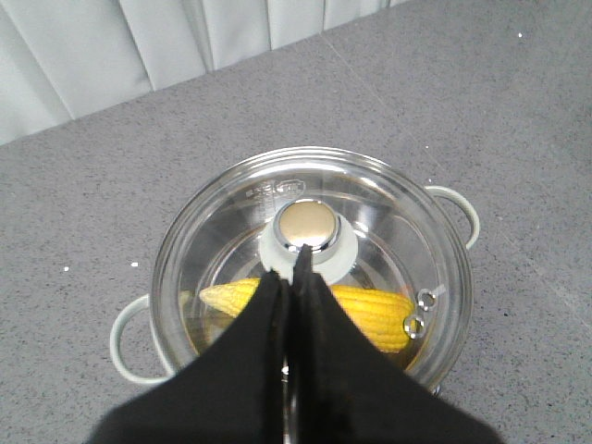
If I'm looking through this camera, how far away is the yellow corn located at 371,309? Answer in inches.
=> Estimated at 14.2 inches.
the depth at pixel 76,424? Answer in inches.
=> It's 16.4 inches away.
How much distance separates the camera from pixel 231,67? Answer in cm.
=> About 69.3 centimetres.
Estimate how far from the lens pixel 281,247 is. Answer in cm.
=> Estimated at 29.9 centimetres.
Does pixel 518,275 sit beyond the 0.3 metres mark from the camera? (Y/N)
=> Y
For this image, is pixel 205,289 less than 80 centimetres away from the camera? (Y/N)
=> Y
